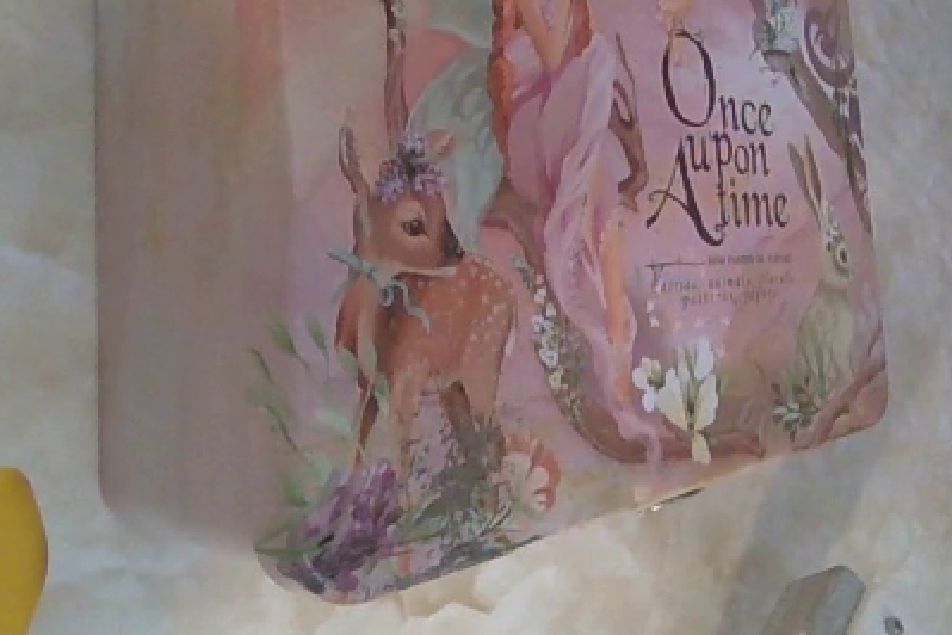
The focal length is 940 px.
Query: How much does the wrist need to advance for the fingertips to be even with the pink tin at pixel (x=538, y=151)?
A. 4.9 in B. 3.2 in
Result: A. 4.9 in
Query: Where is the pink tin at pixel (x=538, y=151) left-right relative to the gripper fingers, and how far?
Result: right 0.3 in
